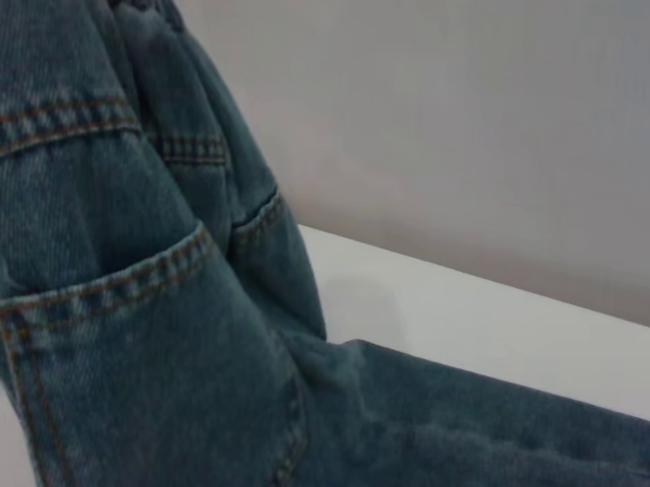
In the comparison between the point at (619, 400) and the point at (484, 93), the closer to the camera is the point at (619, 400).
Of the two, the point at (538, 65) and the point at (351, 237), the farther is the point at (351, 237).
Relative to the camera, the point at (624, 212) sits at a depth of 34 centimeters.
Seen from the camera, the point at (529, 301) lies at a depth of 37 centimeters.
